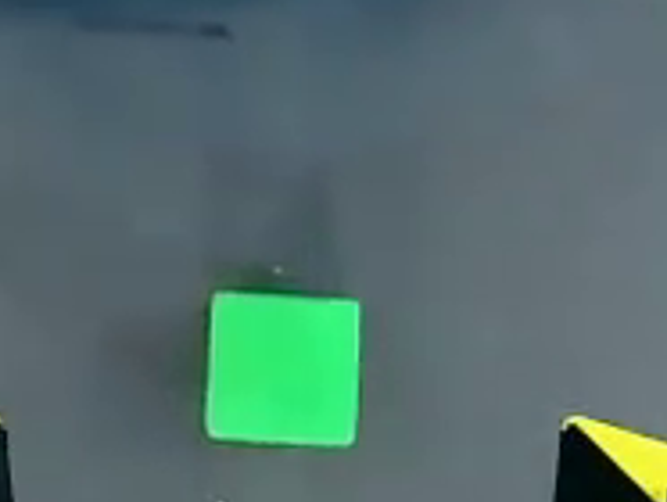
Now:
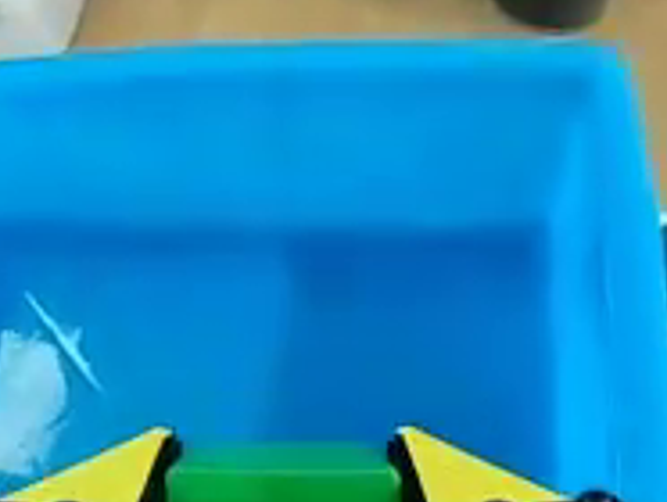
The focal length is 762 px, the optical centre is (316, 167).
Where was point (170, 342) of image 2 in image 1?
out of view
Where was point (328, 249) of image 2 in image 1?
out of view
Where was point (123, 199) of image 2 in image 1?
out of view
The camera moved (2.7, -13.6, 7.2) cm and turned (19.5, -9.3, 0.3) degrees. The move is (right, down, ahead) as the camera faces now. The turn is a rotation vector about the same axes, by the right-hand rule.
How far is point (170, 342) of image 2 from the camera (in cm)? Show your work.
In image 1: out of view, so can't triangulate
Depth by eye ≈ 20.4 cm
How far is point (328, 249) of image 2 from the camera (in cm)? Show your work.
In image 1: out of view, so can't triangulate
Depth by eye ≈ 21.3 cm
